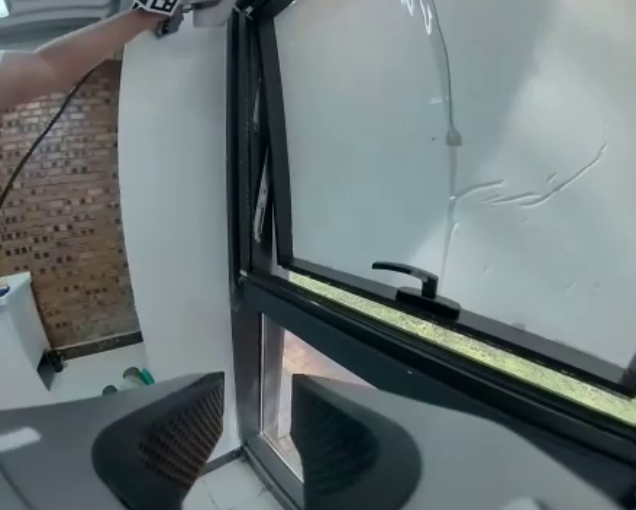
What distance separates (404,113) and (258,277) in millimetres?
442

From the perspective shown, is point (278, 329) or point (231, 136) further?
point (278, 329)

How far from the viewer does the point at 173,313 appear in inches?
18.78

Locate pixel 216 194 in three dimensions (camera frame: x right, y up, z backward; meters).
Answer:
(-0.251, 0.159, -0.508)

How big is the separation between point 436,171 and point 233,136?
17.29 inches

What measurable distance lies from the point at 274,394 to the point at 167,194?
0.82 m

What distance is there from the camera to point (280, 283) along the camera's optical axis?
0.46 meters

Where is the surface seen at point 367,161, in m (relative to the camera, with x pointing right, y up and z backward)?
(0.099, 0.179, -0.422)

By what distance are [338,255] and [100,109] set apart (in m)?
1.77

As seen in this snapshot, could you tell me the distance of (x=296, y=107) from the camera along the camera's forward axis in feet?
1.65

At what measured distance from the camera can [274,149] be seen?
0.52 metres

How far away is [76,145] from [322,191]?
163.8 centimetres

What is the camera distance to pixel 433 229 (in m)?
0.36

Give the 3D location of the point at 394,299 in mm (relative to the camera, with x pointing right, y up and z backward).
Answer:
(137, -76, -390)

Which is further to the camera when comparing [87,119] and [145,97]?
[87,119]

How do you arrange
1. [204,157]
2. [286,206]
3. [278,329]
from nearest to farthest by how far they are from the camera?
[204,157]
[286,206]
[278,329]

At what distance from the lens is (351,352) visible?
341 mm

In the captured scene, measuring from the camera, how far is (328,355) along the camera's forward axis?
14.68 inches

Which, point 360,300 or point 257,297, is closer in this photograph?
point 360,300

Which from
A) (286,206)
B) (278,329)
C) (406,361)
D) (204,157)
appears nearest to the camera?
(406,361)

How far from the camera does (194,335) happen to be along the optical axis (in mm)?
529

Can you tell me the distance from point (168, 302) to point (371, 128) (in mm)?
606

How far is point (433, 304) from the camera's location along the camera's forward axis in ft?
1.13
